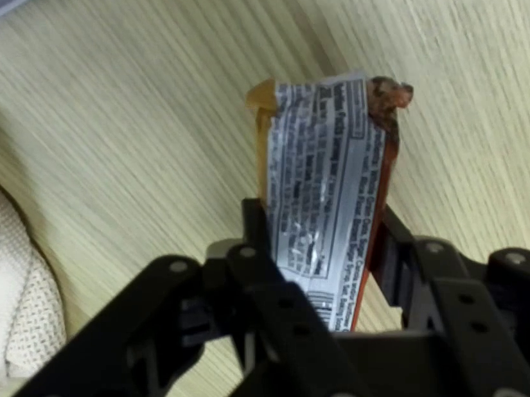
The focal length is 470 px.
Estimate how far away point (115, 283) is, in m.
0.27
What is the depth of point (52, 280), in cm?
25.9
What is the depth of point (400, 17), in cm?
18.3
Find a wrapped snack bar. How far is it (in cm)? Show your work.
Position in the image: (320, 183)
Edges: (258, 194), (384, 204)
Apparent size = sqrt((384 - 258)**2 + (204 - 194)**2) = 126 px
Physical size ~ 3.9 cm
Distance = focal length * physical size / apparent size = 470 * 3.9 / 126 = 14.5 cm
